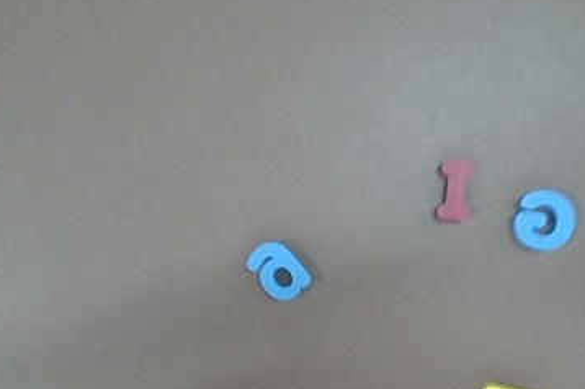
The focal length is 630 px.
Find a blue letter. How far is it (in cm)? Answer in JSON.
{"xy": [544, 208], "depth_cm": 33.9}
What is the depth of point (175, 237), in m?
0.350
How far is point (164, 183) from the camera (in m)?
0.347
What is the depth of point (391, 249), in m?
0.348
